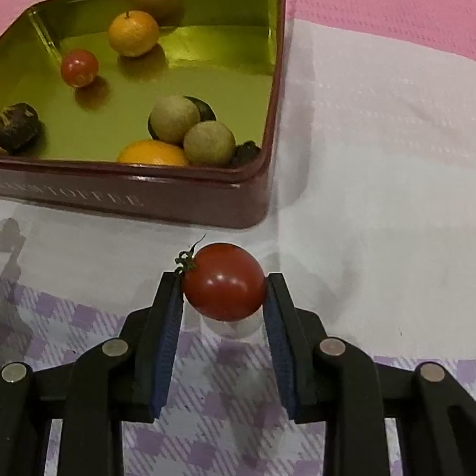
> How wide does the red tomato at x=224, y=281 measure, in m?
0.028 meters.
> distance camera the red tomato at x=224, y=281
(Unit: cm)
10.8 centimeters.
